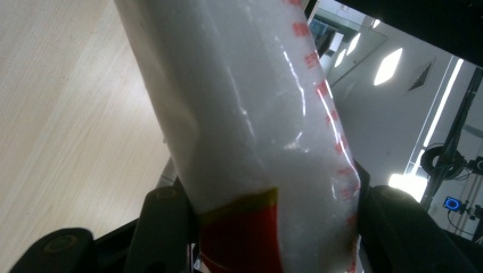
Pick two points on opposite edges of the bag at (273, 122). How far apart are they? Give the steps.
Physical size ≈ 4.8 cm
Opposite edges: (172, 156), (332, 103)
Apparent size = sqrt((332 - 172)^2 + (156 - 103)^2) = 169 px
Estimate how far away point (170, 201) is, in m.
0.071
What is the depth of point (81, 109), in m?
0.261
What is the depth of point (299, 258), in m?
0.070
